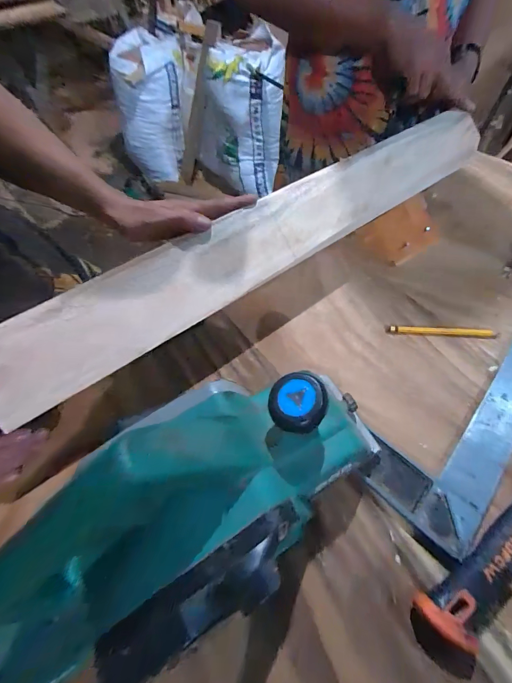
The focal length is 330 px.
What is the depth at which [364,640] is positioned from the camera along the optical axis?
290 millimetres

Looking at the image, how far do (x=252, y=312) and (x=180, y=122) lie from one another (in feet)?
7.069

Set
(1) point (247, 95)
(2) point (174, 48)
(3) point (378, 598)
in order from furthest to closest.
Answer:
(2) point (174, 48) > (1) point (247, 95) > (3) point (378, 598)

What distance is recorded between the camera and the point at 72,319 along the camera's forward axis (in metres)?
0.367

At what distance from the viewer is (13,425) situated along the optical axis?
0.369m

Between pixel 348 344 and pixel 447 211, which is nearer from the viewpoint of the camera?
pixel 348 344

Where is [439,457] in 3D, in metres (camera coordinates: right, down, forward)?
(0.189, 0.113, 0.333)

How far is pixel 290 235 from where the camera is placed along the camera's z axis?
0.404m

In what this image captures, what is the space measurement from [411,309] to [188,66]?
236.5cm

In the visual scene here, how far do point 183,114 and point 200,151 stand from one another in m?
0.243

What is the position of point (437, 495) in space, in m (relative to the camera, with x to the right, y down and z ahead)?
(0.170, 0.138, 0.309)

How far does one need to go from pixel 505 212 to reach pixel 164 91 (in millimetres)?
2167

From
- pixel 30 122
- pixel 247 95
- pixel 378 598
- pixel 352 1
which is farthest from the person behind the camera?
pixel 247 95

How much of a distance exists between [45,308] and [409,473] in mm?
392

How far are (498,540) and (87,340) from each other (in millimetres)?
422

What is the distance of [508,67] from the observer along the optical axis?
1561mm

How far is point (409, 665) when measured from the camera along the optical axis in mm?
276

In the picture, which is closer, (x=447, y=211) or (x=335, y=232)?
(x=335, y=232)

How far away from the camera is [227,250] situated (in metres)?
0.394

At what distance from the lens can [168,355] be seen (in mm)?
461

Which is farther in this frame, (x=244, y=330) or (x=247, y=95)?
(x=247, y=95)

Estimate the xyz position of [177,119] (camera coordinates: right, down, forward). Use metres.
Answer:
(-0.497, -1.451, 2.013)

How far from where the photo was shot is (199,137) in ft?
6.493
